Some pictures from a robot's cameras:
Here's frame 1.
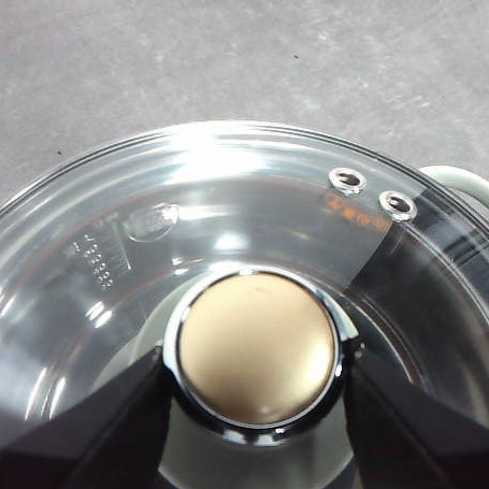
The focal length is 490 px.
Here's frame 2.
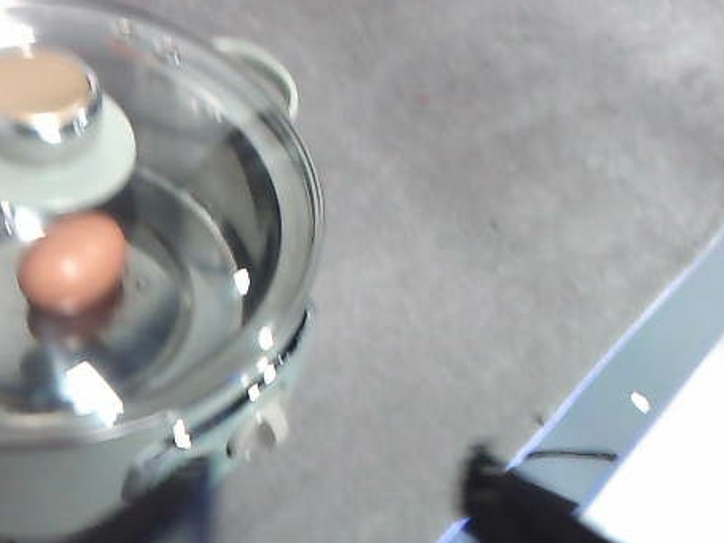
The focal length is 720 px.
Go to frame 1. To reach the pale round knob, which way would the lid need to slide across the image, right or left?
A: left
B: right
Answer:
B
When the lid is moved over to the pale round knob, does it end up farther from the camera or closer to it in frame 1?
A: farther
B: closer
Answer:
B
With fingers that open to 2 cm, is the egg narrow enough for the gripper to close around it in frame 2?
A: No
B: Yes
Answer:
A
